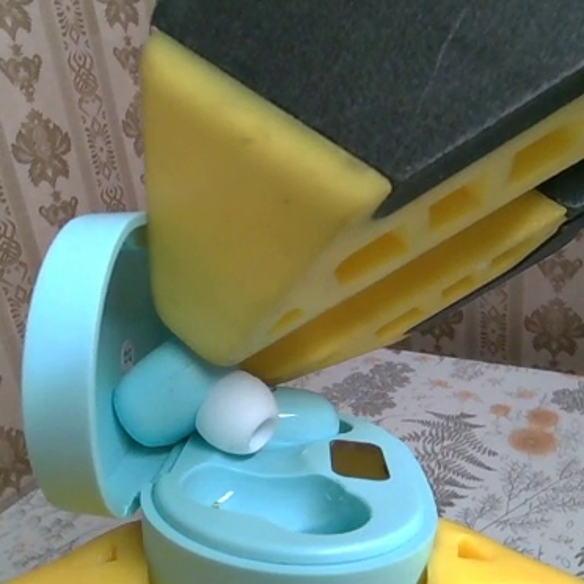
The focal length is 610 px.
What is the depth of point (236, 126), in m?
0.064
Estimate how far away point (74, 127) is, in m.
0.621
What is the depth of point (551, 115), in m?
0.060
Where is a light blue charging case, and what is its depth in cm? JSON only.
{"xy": [289, 551], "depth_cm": 6.5}
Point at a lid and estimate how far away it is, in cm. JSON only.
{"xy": [93, 324], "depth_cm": 6.3}
